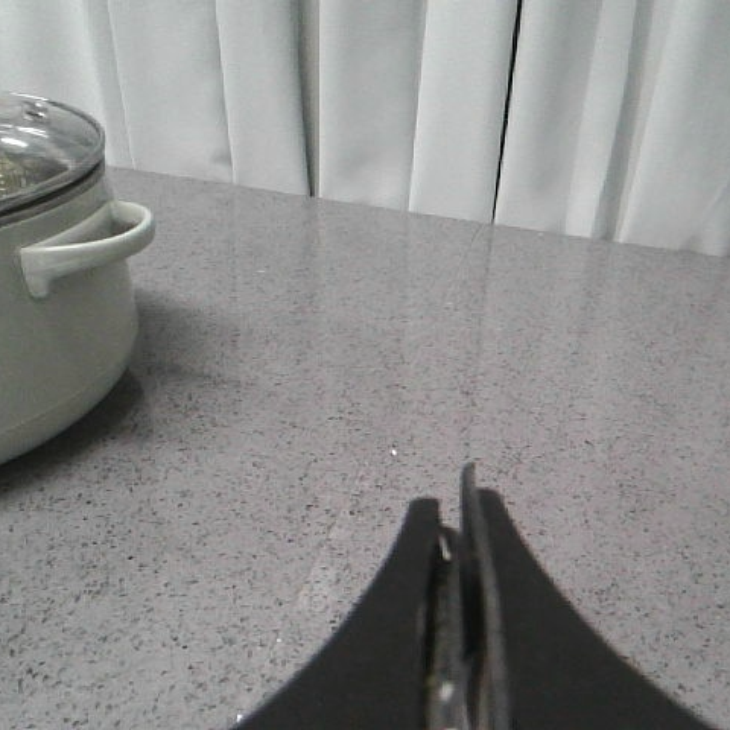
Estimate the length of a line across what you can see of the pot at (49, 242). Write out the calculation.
True span: about 18.2 cm
Edge pixels: (57, 102), (57, 432)
Span in the image = 432 - 102 = 330 px
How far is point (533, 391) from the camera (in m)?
0.50
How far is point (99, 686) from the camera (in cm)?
28.8
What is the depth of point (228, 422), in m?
0.44
